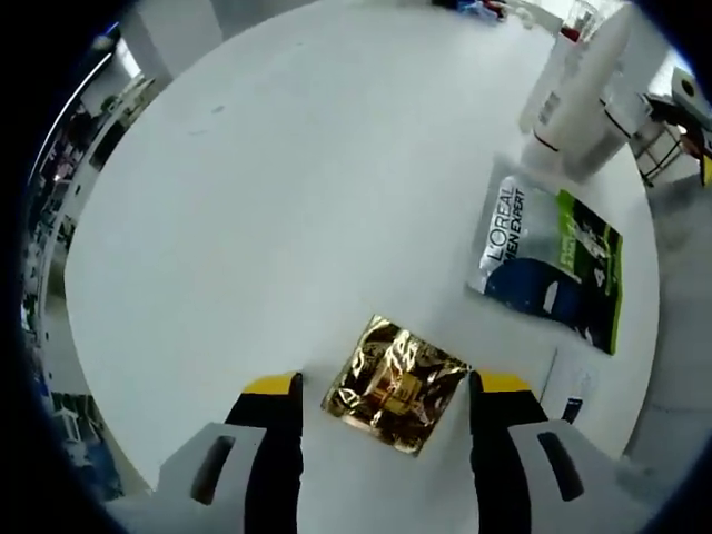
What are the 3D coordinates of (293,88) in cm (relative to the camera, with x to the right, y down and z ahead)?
(-9.6, -20.9, 19.0)

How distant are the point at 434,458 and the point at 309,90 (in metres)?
0.334

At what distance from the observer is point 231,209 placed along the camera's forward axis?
149 mm

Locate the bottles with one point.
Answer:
[576, 89]

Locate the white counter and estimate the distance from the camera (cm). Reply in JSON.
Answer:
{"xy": [278, 189], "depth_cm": 15.2}

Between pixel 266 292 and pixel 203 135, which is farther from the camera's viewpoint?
pixel 203 135

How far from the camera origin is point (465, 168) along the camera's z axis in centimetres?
15.4

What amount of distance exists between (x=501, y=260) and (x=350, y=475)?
163 mm

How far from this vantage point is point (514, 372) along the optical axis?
0.388 ft

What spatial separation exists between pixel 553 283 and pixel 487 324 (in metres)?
0.058

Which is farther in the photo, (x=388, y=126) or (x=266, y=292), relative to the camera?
(x=388, y=126)

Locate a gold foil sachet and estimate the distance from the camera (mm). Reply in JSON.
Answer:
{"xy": [396, 384], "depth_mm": 119}

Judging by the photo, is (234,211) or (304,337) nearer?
(304,337)

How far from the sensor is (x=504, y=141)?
163 millimetres

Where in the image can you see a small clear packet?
(571, 387)

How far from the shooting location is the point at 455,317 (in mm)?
128

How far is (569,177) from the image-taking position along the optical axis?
0.510 ft

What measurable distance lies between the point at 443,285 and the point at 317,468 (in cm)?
13.9

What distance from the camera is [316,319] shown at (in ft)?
0.422

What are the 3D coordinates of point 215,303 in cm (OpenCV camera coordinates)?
(-11.1, 2.0, 13.1)

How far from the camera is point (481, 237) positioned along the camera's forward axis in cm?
13.9
